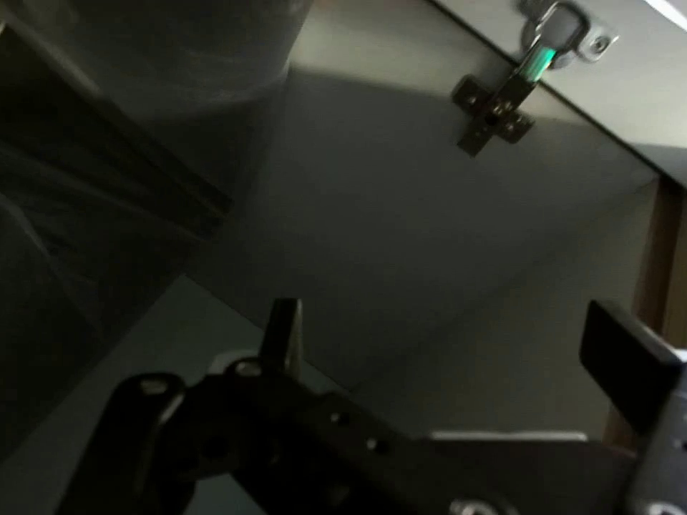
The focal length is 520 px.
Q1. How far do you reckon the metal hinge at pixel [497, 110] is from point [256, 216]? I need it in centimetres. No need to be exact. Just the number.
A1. 29

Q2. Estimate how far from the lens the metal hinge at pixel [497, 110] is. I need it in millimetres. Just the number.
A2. 335

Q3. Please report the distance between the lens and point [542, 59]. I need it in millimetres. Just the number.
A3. 312

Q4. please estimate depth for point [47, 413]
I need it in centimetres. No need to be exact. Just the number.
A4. 41

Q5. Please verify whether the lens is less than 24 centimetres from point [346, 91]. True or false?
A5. False.

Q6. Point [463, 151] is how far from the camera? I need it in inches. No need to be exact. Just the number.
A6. 15

